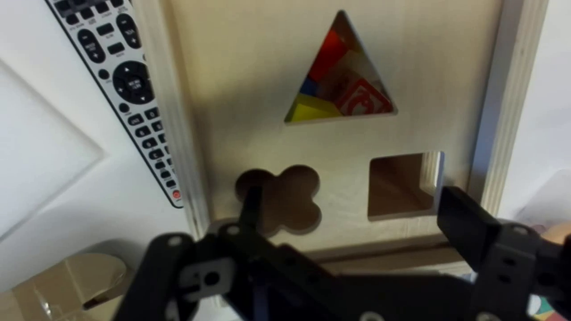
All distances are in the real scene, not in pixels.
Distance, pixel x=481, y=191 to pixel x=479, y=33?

7.0 centimeters

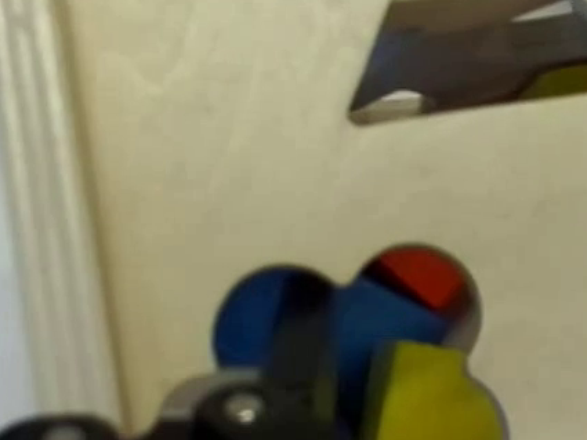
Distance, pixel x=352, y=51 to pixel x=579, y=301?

5.0 centimeters

